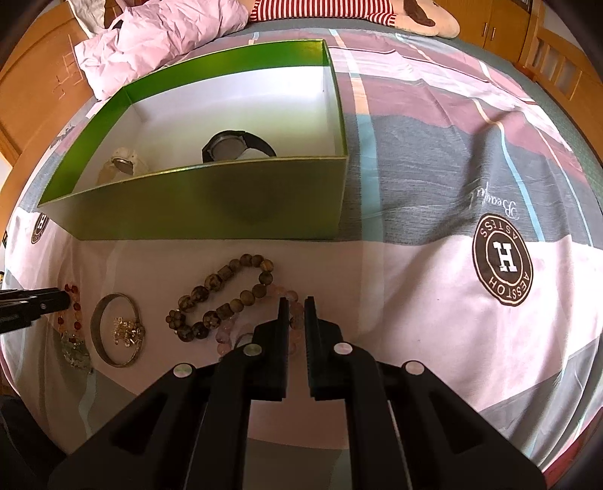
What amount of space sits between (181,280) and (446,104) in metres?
0.362

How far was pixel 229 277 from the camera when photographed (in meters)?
0.145

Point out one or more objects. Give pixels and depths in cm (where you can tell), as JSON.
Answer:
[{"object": "black watch", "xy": [235, 145], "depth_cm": 16.6}, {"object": "patterned bedsheet", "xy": [433, 263], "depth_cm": 13.4}, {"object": "green box", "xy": [196, 199], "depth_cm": 11.4}, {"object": "pink crumpled cloth", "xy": [158, 34]}, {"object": "pale pink bead bracelet", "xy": [280, 292]}, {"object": "brown bead bracelet", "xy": [222, 297]}]

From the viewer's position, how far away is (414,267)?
13.8 centimetres

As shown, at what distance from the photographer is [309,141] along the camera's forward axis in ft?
0.638

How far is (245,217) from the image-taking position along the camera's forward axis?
5.16 inches

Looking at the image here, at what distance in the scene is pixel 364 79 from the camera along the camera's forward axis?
25.3 centimetres

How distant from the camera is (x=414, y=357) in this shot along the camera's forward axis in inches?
4.49

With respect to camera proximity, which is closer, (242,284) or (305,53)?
(242,284)

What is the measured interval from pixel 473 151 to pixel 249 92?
0.266 metres

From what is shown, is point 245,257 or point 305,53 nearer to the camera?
point 245,257

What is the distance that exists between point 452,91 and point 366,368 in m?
0.409

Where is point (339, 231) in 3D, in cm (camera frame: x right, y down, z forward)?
(2.8, -0.9, 15.3)

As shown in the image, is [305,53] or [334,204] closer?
[334,204]

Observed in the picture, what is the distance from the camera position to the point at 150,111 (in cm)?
23.8

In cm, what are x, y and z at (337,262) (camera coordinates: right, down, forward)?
(2.5, 1.1, 14.5)

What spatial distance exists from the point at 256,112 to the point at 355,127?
0.110m

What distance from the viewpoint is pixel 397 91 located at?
0.235 metres
